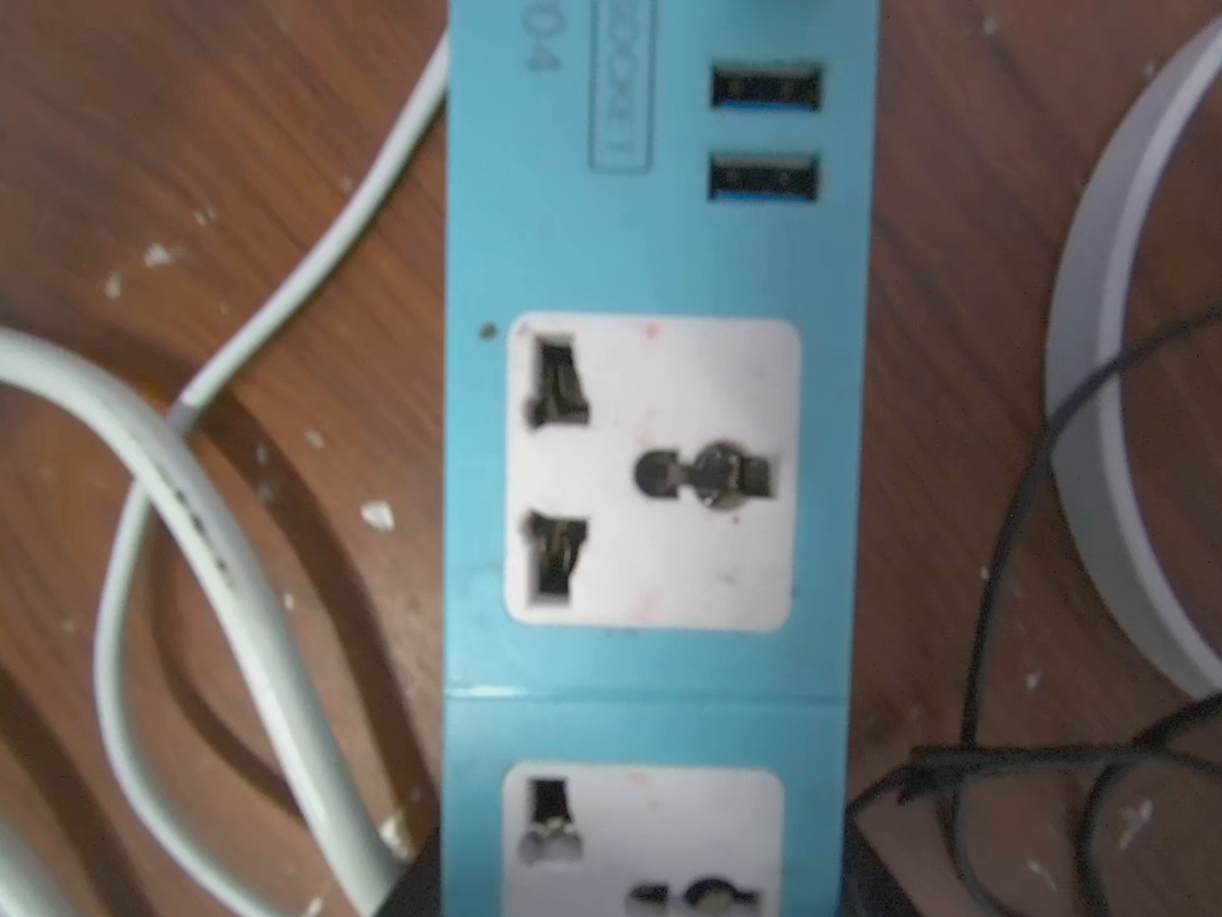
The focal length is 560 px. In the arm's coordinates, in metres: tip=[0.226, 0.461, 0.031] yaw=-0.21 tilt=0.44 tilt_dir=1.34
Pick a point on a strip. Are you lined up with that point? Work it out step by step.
Strip: pixel (658, 258)
Where the gripper would land: (632, 827)
Error right in the picture ≈ 0.000 m
Error up in the picture ≈ 0.077 m
Picture right, in the arm's axes = (cos(yaw), sin(yaw)) = (cos(-0.21), sin(-0.21)) = (0.978, -0.208)
Picture up, in the arm's axes = (-sin(yaw), cos(yaw)) = (0.208, 0.978)
Move = error right * picture right + error up * picture up = 0.000 * (0.978, -0.208) + 0.077 * (0.208, 0.978) = (0.016, 0.075) m
Goal = tip + move = (0.226, 0.461) + (0.016, 0.075) = (0.242, 0.536) m
Length of the move = sqrt(0.016^2 + 0.075^2) = 0.077 m
Lined up (within 0.02 m)? 0.077 >= 0.02, so no
